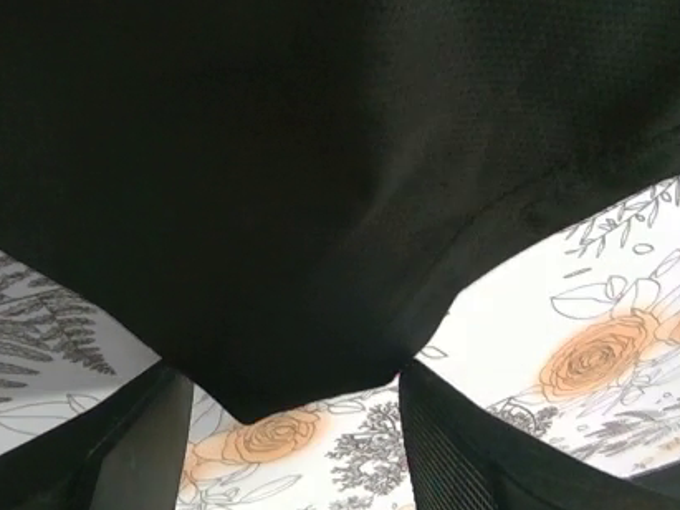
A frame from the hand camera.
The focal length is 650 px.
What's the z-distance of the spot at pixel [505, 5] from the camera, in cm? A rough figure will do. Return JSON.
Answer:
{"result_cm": 10}
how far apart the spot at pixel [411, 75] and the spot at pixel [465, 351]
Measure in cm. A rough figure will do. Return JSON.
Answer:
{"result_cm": 10}
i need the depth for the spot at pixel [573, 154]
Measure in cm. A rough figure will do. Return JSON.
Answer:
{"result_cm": 13}
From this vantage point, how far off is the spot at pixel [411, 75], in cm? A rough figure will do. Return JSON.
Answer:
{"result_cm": 11}
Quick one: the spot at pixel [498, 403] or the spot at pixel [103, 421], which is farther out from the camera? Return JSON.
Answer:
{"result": "spot at pixel [498, 403]"}
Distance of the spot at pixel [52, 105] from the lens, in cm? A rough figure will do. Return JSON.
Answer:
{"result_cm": 9}
